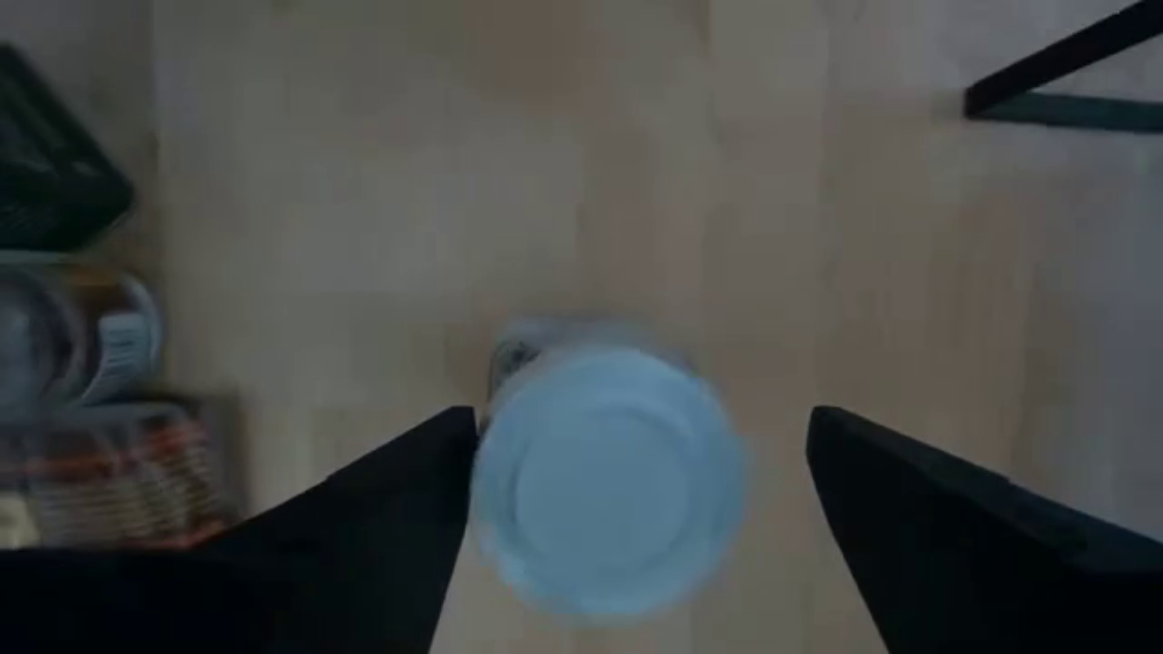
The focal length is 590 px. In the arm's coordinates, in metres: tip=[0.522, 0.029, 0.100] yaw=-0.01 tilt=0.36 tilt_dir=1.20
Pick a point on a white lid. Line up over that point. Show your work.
White lid: pixel (609, 476)
Where the gripper would land: (641, 429)
Offset right in the image: about -0.009 m
Offset up in the image: about -0.004 m
Image right, in the arm's axes = (cos(yaw), sin(yaw)) = (cos(-0.01), sin(-0.01)) = (1.000, -0.010)
Image up, in the arm's axes = (-sin(yaw), cos(yaw)) = (0.010, 1.000)
Move = offset right * image right + offset up * image up = -0.009 * (1.000, -0.010) + (-0.004) * (0.010, 1.000) = (-0.009, -0.004) m
Goal = tip + move = (0.522, 0.029) + (-0.009, -0.004) = (0.513, 0.025) m
Length of the move = sqrt((-0.009)^2 + (-0.004)^2) = 0.010 m
Lined up before moving (within 0.02 m)? 0.010 < 0.02, so yes
